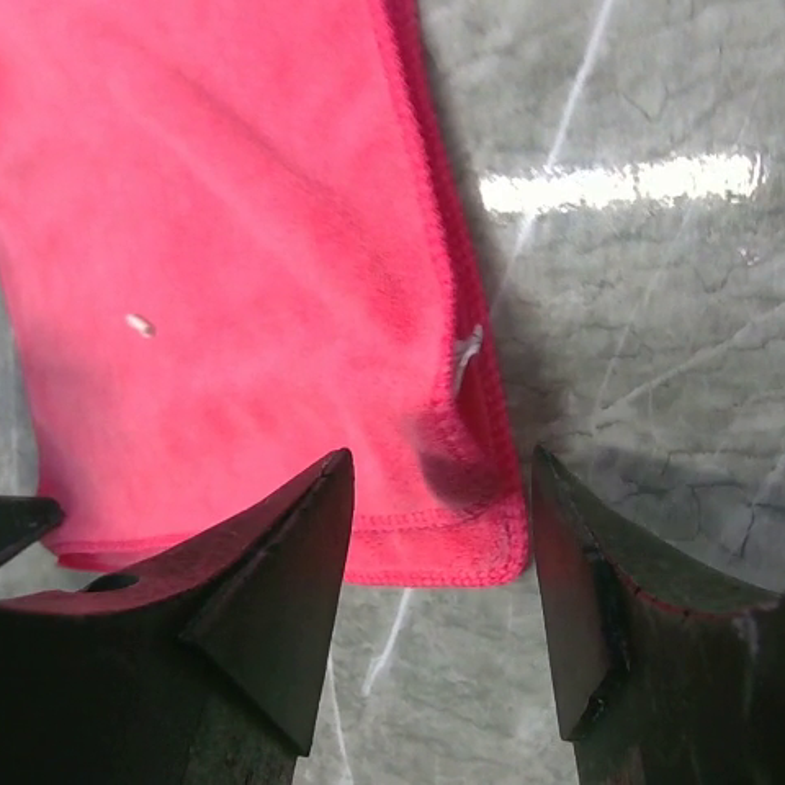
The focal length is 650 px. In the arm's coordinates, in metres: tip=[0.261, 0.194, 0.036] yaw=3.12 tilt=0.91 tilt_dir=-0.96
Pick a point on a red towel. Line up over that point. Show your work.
Red towel: at (211, 180)
Going straight down, the gripper lands at: (480, 453)
Gap right in the image ≈ -0.109 m
Gap up in the image ≈ 0.076 m
Image right, in the arm's axes = (cos(yaw), sin(yaw)) = (cos(3.12), sin(3.12)) = (-1.000, 0.022)
Image up, in the arm's axes = (-sin(yaw), cos(yaw)) = (-0.022, -1.000)
Move = gap right × image right + gap up × image up = -0.109 × (-1.000, 0.022) + 0.076 × (-0.022, -1.000) = (0.107, -0.078) m
New position = tip + move = (0.261, 0.194) + (0.107, -0.078) = (0.368, 0.116) m
Length of the move = √(0.107² + (-0.078)²) = 0.132 m
Already lined up (within 0.02 m)? 0.132 ≥ 0.02, so no
